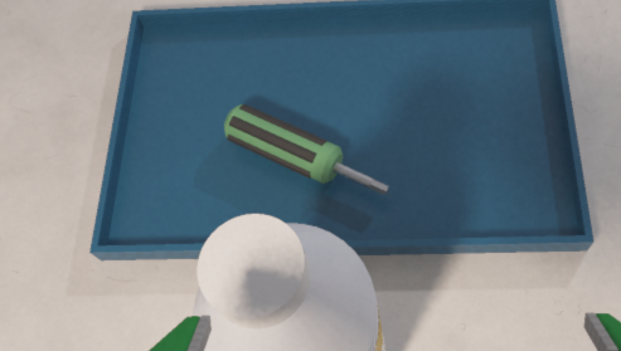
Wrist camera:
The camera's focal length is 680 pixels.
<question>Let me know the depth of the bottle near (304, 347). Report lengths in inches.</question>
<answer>8.3 in</answer>
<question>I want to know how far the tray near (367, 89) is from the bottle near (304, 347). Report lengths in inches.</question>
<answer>9.2 in</answer>
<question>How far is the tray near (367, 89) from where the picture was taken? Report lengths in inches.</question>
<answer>16.4 in</answer>
